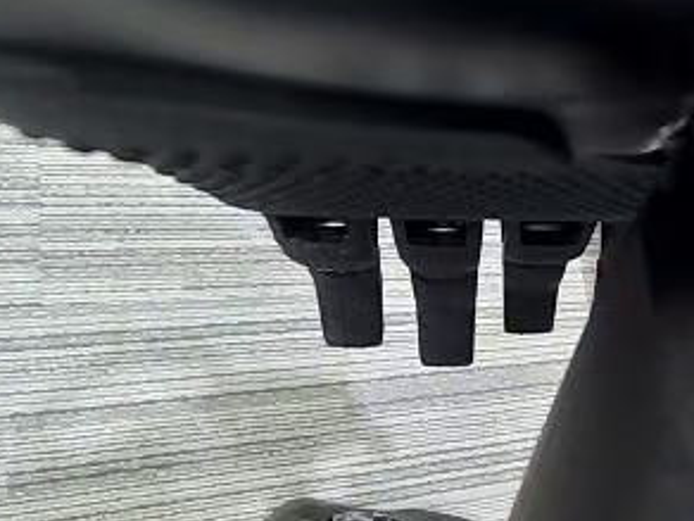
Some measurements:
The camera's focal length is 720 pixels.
### checking depth order, the point at 117,519 or the point at 234,139 nearer the camera? Answer in a sentence.
Between the point at 117,519 and the point at 234,139, the lens is nearest to the point at 234,139.

### Straight-line distance, the point at 117,519 to the point at 616,105? Answer in a sentence.
The Euclidean distance from the point at 117,519 to the point at 616,105 measures 56.9cm.

### Do you think the point at 616,105 or the point at 150,491 is closer to the camera? Answer in a sentence.
Looking at the point at 616,105 and the point at 150,491, the camera sits closer to the point at 616,105.

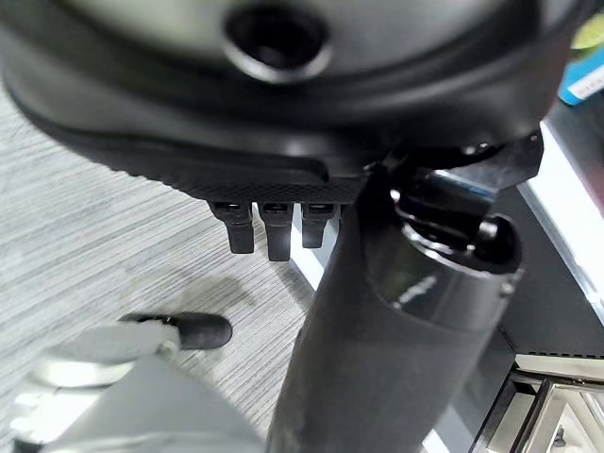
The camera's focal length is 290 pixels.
### Straight-line distance, the point at 272,164 to the point at 224,174? Answer in a sentence.
The Euclidean distance from the point at 272,164 to the point at 224,174 measures 1.4cm.

### Do you think the point at 134,238 or the point at 119,104 is closer to the camera? Answer in a sentence.
Looking at the point at 134,238 and the point at 119,104, the camera sits closer to the point at 119,104.

